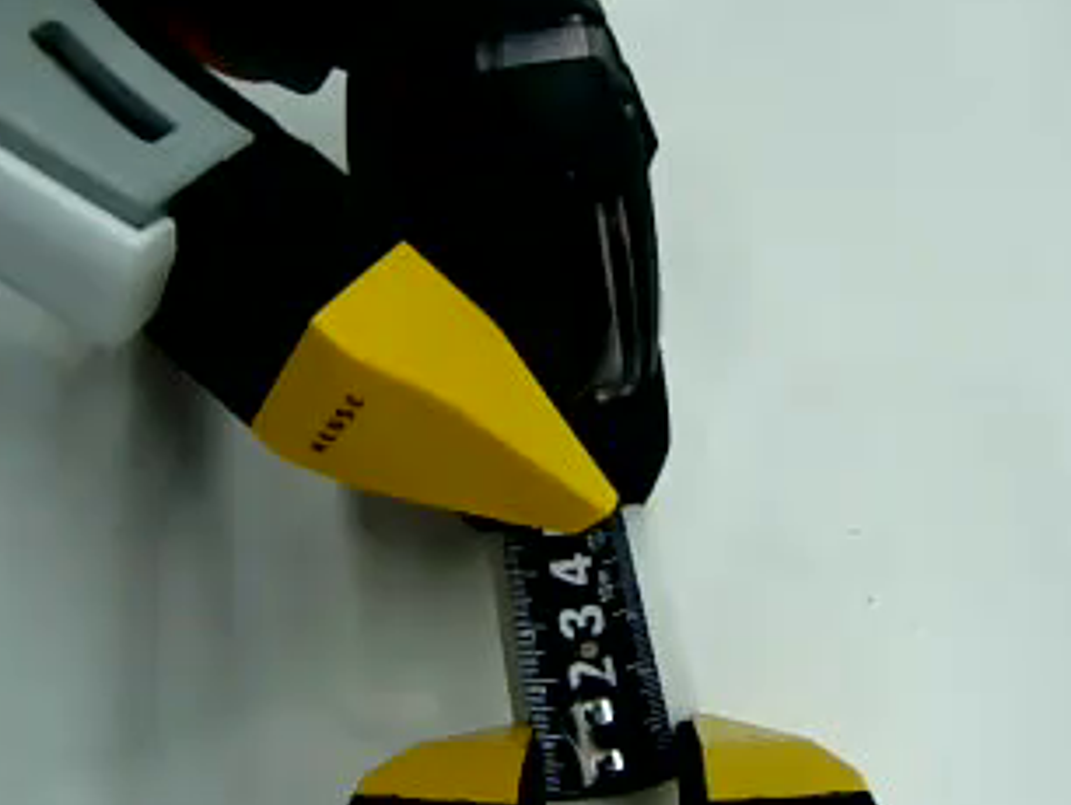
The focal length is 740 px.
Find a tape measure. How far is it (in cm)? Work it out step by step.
Location: (586, 673)
Opposite edges: (517, 673), (650, 643)
Size in the image = √((650 - 517)² + (673 - 643)²) = 136 px
Real size ≈ 2.2 cm
Depth = focal length · real size / size in the image = 740 · 2.2 / 136 = 12.0 cm
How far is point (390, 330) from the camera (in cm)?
8.8
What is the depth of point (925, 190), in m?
0.186
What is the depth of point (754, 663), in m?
0.128
